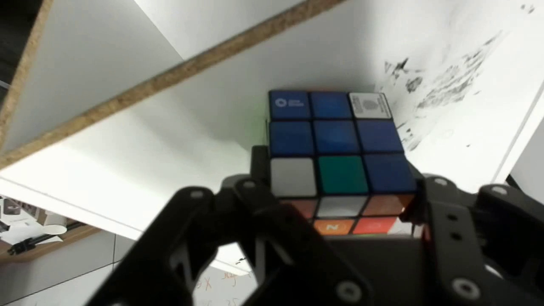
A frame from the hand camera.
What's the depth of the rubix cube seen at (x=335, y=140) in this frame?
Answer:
14.1cm
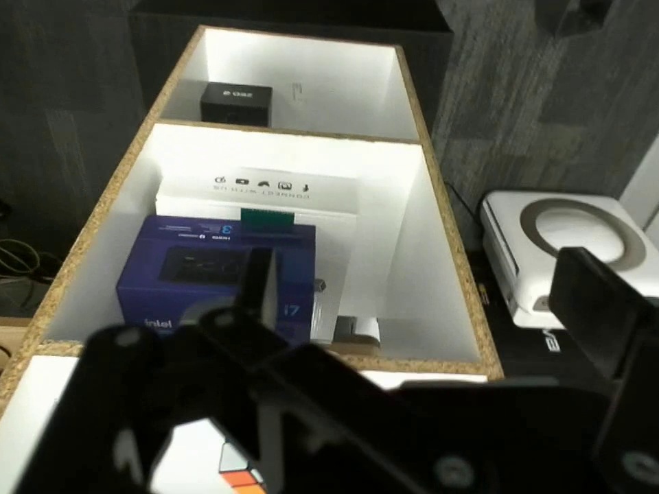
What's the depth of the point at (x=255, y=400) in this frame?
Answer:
9.8cm
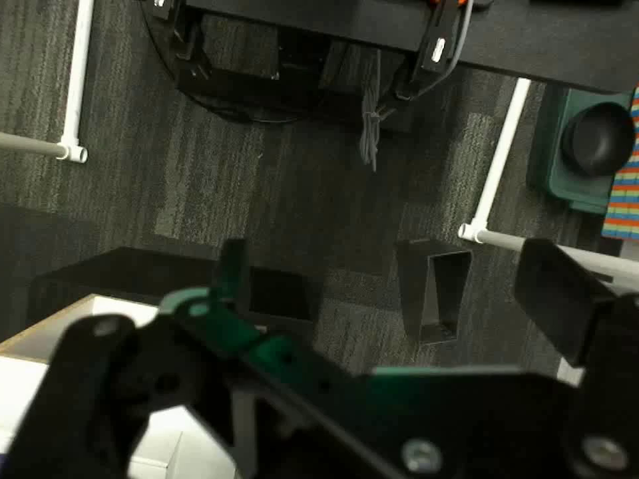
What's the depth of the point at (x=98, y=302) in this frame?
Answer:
76.5cm
